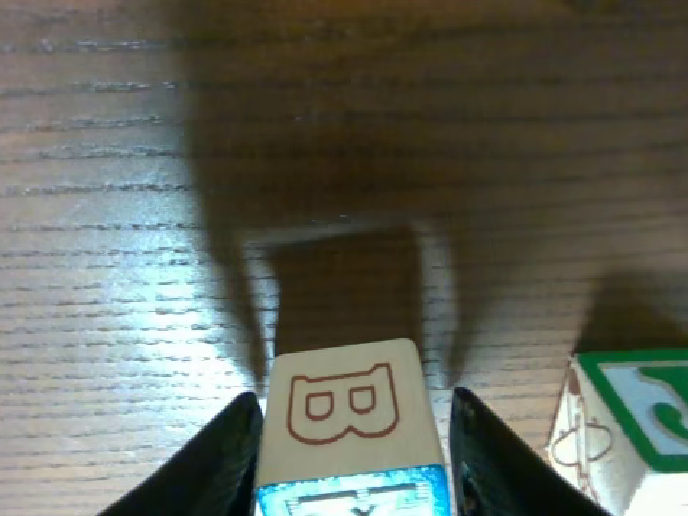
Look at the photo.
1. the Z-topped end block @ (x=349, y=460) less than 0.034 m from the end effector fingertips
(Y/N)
Y
